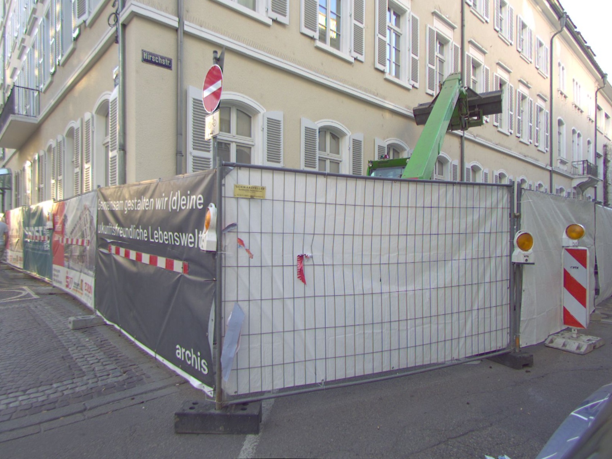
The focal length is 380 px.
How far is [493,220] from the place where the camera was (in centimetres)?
434

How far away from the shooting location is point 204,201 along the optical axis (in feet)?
10.1

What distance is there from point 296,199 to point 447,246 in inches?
69.8

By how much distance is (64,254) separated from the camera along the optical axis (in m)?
7.25

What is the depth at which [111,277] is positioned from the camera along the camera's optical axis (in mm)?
4947

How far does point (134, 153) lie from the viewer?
20.0 ft

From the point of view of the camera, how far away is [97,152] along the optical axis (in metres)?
7.74

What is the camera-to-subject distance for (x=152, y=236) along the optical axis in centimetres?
385

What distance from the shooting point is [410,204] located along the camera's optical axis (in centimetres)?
376

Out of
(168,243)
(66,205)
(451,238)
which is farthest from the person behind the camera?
(66,205)

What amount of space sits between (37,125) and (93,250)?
9670 mm

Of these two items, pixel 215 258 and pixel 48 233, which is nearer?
pixel 215 258

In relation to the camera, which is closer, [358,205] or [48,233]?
[358,205]

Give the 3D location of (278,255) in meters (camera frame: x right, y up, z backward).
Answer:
(-0.23, -0.21, -3.15)

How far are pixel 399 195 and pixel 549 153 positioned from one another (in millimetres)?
22738

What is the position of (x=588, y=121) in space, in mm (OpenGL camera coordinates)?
(20181, 7477, -28724)

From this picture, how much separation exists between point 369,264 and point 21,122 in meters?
13.4

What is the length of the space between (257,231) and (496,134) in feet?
54.3

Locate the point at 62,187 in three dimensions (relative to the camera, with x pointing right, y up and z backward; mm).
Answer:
(-6449, 1071, -9611)

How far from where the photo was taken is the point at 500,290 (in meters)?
7.09

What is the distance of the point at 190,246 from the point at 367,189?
1.66 m

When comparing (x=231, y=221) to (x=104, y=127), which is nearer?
(x=231, y=221)

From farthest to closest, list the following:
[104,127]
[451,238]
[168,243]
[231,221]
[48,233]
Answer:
[48,233] > [104,127] > [451,238] > [168,243] > [231,221]
